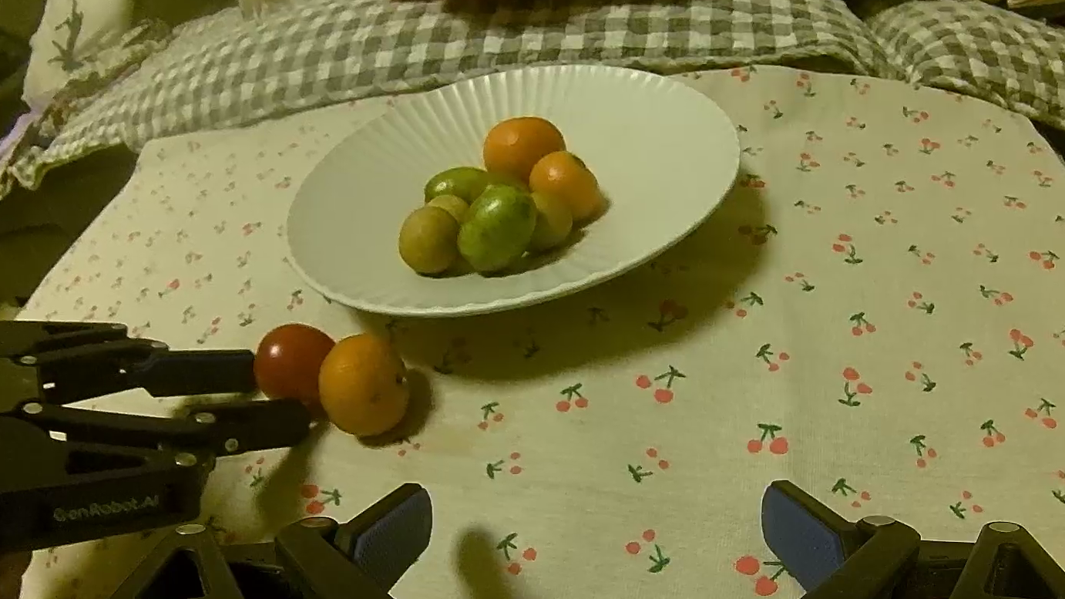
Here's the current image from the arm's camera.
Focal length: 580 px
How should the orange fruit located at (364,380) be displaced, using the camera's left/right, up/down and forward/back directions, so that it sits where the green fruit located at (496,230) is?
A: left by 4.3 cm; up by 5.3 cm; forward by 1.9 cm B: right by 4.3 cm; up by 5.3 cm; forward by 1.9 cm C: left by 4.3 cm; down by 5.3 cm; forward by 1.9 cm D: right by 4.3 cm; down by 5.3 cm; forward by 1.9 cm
B
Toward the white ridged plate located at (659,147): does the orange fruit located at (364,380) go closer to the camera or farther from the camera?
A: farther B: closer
A
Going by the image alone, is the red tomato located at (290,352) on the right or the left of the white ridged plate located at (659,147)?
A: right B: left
B
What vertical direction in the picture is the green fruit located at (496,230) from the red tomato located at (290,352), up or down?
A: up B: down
A
